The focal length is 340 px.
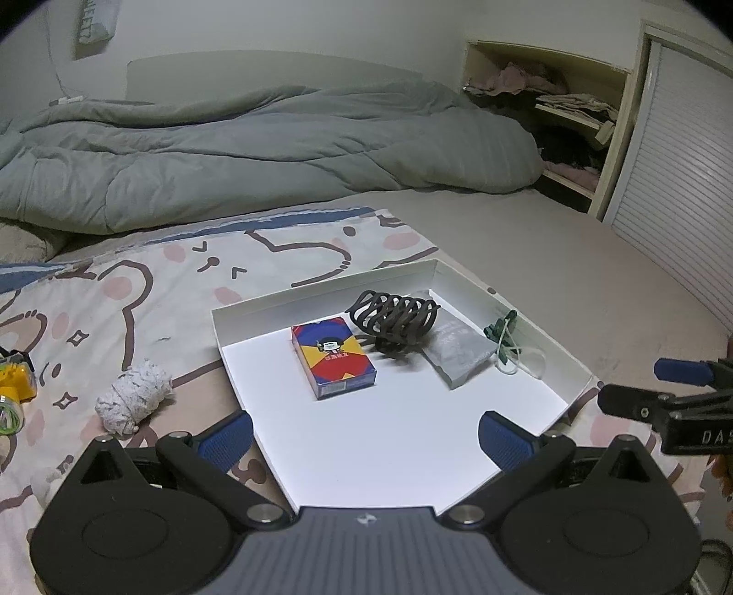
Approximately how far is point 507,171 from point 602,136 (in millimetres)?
397

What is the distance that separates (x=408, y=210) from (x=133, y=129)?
76.7 centimetres

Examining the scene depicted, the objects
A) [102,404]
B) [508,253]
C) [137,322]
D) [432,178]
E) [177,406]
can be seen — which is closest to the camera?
[102,404]

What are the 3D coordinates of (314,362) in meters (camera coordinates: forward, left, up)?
(0.325, 0.049, -0.026)

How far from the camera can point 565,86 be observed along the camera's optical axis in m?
1.070

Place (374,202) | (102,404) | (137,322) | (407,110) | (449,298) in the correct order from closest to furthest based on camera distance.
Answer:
(102,404) → (137,322) → (449,298) → (374,202) → (407,110)

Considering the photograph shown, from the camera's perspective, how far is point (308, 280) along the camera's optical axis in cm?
47.4

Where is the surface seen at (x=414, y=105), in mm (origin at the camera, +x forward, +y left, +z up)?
(1021, -173, 821)

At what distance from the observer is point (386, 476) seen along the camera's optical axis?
0.863 feet

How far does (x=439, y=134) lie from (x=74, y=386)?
3.548 ft

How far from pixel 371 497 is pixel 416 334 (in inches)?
6.93

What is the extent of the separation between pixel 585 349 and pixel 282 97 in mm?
1072

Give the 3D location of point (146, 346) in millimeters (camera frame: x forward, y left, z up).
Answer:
(332, 249, -13)

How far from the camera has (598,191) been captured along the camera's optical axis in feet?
3.039

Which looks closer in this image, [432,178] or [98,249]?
[98,249]

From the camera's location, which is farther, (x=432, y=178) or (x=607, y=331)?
(x=432, y=178)

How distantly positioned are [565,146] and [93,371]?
1657 mm

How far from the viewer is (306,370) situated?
1.089 feet

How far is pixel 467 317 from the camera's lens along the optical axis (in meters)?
0.451

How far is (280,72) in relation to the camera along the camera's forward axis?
0.906 metres

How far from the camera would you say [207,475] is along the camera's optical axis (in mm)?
71

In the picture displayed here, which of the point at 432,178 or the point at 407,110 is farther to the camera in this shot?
the point at 407,110

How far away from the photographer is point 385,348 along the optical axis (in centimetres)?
37.6
